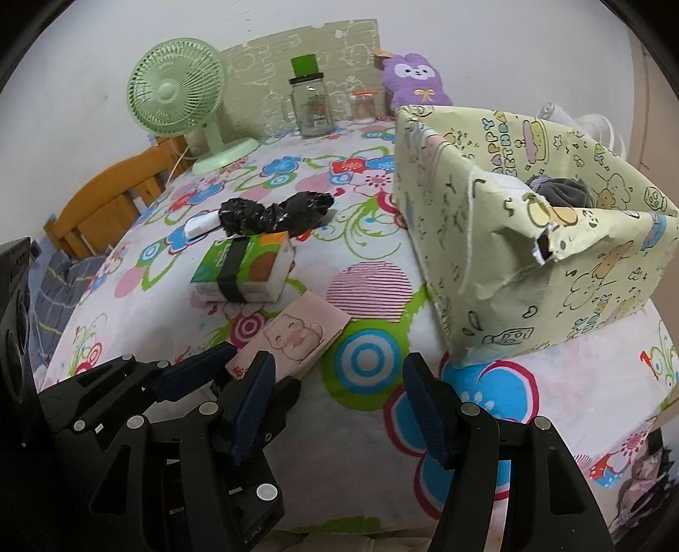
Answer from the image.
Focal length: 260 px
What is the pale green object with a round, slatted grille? It is an electric fan.
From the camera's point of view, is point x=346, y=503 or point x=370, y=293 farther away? Point x=370, y=293
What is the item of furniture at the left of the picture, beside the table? It is a wooden chair.
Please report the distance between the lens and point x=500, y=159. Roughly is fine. 17 centimeters
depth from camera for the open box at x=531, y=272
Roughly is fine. 6 centimeters
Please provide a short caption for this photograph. Robot gripper over a cluttered floral tabletop
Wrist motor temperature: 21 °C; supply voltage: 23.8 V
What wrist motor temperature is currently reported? The reported wrist motor temperature is 21 °C.
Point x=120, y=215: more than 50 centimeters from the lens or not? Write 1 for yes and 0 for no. 1
